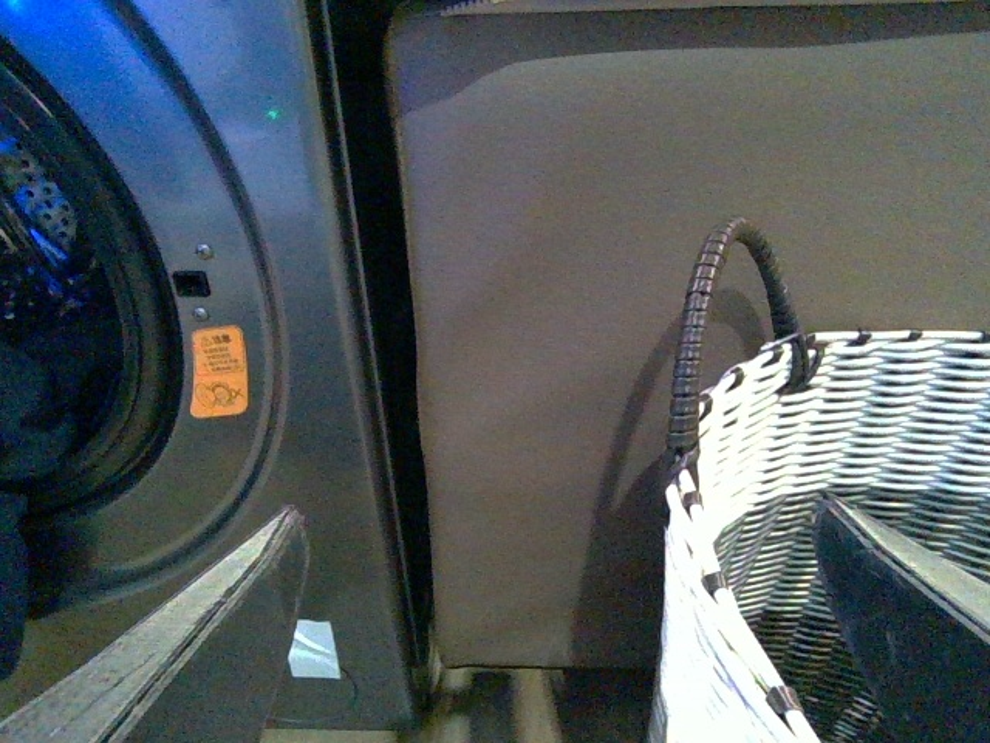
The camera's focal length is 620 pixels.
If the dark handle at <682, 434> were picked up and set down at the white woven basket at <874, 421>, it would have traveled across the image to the right.
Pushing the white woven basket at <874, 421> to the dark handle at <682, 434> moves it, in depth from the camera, closer
